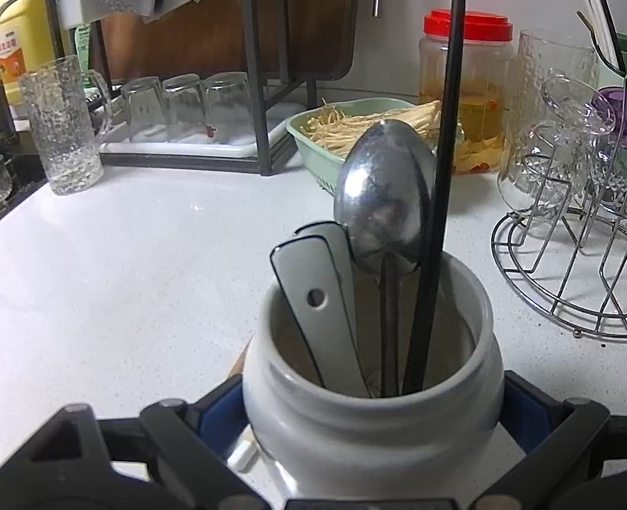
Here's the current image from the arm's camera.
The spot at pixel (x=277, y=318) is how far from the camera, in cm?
~11.7 cm
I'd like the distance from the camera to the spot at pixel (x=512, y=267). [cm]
~31.6 cm
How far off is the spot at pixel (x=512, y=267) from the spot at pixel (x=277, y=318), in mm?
~259 mm
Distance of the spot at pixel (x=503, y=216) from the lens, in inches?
~14.7 in
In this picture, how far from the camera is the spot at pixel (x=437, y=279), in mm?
~117 mm
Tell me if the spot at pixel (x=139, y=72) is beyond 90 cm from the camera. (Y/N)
N
